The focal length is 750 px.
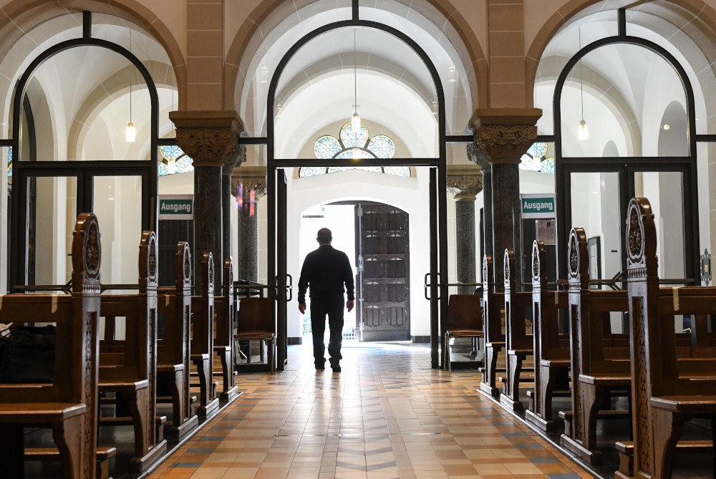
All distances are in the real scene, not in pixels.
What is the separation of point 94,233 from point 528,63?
567 cm

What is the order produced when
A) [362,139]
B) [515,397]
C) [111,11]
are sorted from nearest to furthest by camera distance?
[515,397]
[111,11]
[362,139]

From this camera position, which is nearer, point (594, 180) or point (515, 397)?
point (515, 397)

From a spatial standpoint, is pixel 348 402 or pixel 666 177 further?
pixel 666 177

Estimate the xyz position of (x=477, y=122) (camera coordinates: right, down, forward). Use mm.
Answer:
(1209, -1191, 7617)

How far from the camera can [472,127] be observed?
7820mm

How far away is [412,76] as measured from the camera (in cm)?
1160

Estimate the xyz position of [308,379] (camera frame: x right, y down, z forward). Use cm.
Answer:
(-48, 135, 727)

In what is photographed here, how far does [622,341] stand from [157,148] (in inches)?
209

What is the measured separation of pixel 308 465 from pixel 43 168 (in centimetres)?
574

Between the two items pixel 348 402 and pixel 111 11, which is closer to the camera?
pixel 348 402

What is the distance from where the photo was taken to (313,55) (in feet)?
35.5

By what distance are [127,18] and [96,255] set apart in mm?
5569

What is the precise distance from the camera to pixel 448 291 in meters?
8.08

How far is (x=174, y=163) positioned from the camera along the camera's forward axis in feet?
32.0

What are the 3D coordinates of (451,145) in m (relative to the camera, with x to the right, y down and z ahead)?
(1.04, -1.05, 8.38)

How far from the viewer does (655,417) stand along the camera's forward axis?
2820mm

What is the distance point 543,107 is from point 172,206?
418 centimetres

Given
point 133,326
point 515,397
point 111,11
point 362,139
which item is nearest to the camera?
point 133,326

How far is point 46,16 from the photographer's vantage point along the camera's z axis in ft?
25.8

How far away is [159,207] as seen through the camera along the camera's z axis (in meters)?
8.05

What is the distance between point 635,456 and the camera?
2957 millimetres

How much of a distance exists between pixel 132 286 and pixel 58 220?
3.77ft
